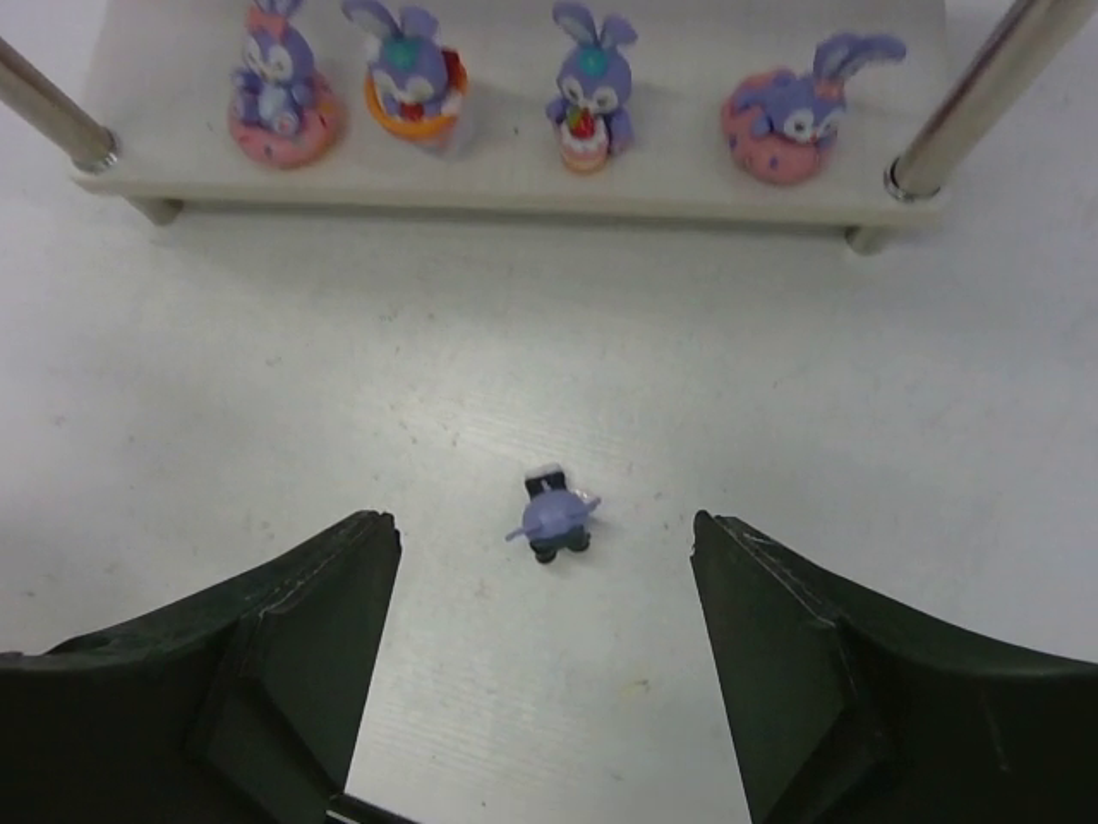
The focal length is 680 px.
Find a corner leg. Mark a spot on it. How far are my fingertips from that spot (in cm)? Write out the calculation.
Where the fingertips would meet: pixel (532, 495), depth ≈ 14.9 cm
Corner leg: pixel (1035, 30), depth ≈ 24.3 cm
Ahead = object depth - fingertip depth = 24.3 - 14.9 = 9.4 cm
Right of the fingertips ≈ 18.1 cm
Down from the fingertips ≈ -15.7 cm
Distance = sqrt(ahead^2 + right^2 + down^2) = sqrt(9.4^2 + 18.1^2 + (-15.7)^2) = 25.7 cm
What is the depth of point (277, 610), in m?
0.09
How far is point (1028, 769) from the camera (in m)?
0.05
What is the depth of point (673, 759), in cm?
35.3
